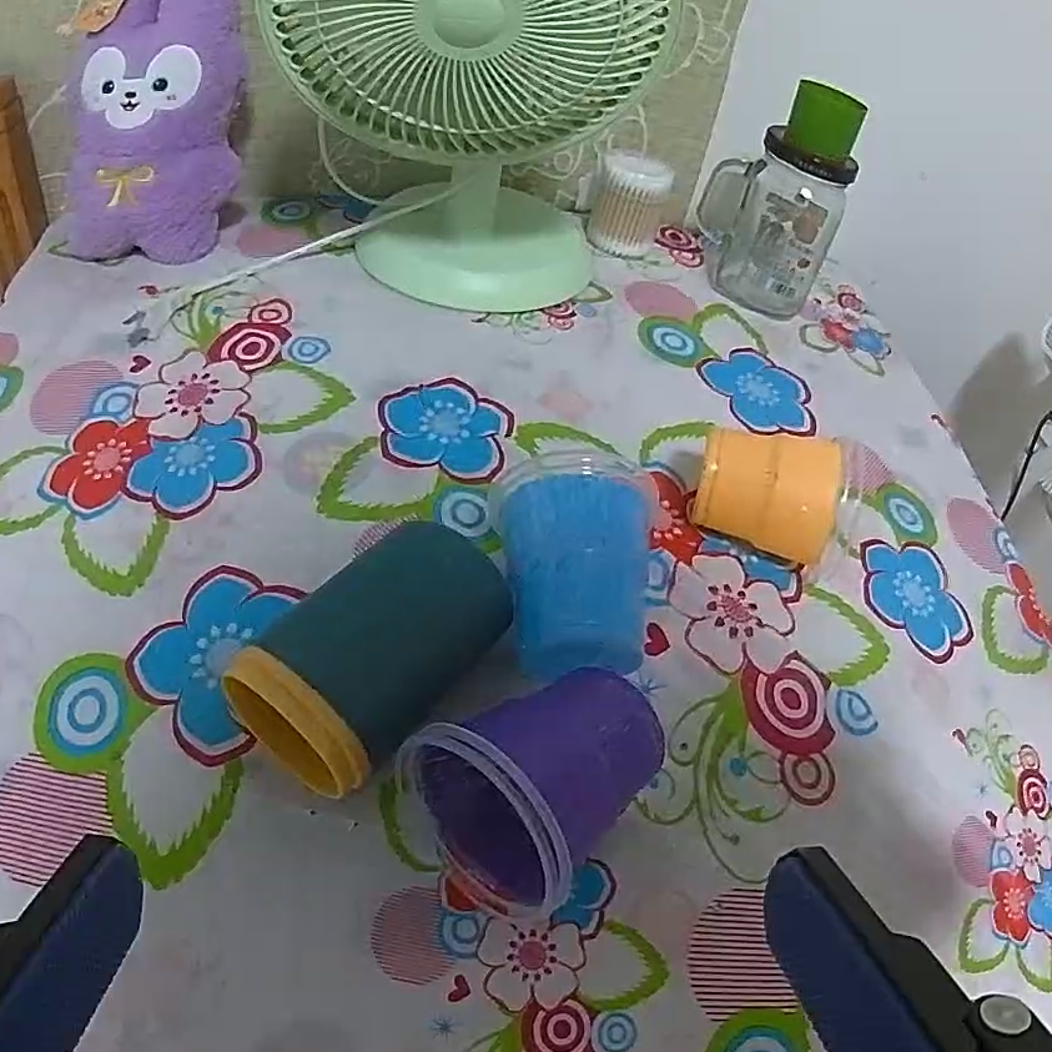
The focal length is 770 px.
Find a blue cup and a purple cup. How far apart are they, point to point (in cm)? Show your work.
Blue cup: pixel (577, 572), depth ≈ 30.2 cm
Purple cup: pixel (543, 775), depth ≈ 23.9 cm
Gap across the image ≈ 7.2 cm
Depth gap = 30.2 − 23.9 = 6.3 cm
Distance = √(gap across the image² + depth gap²) = √(7.2² + 6.3²) = 9.6 cm
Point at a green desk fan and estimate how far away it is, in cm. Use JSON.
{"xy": [472, 65], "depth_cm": 31.1}
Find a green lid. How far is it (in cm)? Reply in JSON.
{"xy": [825, 121], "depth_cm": 39.8}
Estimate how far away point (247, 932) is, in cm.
26.6
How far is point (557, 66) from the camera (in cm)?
30.9
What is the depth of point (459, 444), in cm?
41.3
